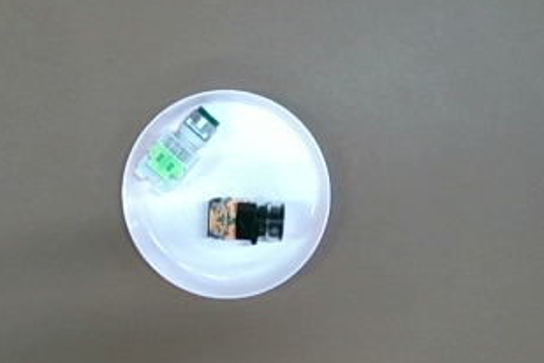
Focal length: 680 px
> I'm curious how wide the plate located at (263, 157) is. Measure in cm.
About 18.5 centimetres
